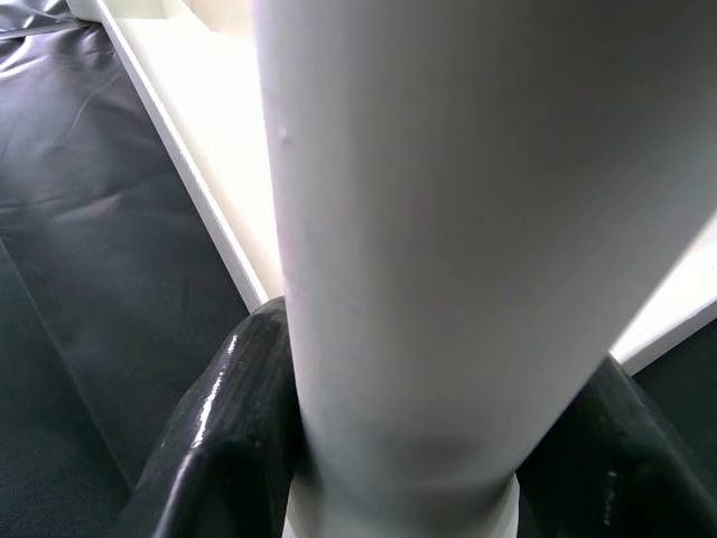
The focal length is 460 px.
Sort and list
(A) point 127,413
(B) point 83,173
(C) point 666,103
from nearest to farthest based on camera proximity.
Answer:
(C) point 666,103, (A) point 127,413, (B) point 83,173

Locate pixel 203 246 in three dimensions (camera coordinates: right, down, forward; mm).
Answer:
(-69, -7, 205)

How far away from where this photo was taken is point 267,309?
0.074 m

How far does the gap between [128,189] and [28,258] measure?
0.053m

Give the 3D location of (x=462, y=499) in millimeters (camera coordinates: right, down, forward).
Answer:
(15, 33, 63)

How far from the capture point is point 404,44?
0.042m

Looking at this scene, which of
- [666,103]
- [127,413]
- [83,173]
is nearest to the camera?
[666,103]

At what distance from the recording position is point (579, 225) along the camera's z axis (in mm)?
50

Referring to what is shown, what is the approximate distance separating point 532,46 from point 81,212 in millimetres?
227

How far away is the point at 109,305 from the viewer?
18.5 cm

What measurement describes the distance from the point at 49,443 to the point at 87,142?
6.33 inches

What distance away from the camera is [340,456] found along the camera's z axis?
61 millimetres

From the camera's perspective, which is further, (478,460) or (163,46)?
(163,46)

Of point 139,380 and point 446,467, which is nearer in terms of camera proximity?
point 446,467

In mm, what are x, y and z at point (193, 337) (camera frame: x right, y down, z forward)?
(-63, 30, 177)

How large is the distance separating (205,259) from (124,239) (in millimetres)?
40

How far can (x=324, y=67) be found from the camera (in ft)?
0.152

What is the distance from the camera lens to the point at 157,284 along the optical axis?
0.629 feet

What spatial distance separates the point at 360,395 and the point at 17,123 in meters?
0.286

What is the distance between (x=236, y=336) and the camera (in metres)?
0.069

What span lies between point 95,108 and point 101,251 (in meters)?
0.110

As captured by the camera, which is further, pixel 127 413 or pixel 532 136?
pixel 127 413

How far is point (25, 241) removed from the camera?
7.99 inches
